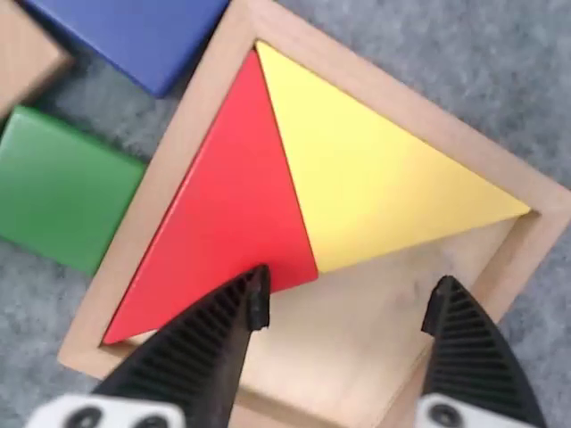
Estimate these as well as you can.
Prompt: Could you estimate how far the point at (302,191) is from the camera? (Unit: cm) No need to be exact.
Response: The camera is 13 cm from the point at (302,191).

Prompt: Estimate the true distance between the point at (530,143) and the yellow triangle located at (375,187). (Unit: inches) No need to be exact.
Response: 2 in or so.

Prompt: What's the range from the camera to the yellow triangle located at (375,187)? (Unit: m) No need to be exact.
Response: Roughly 0.13 m from the viewpoint.

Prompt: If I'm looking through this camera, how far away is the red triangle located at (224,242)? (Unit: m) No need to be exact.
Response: 0.13 m.

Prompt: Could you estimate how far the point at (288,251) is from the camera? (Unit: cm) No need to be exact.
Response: Its depth is about 13 cm.

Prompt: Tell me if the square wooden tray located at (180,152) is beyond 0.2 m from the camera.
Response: no

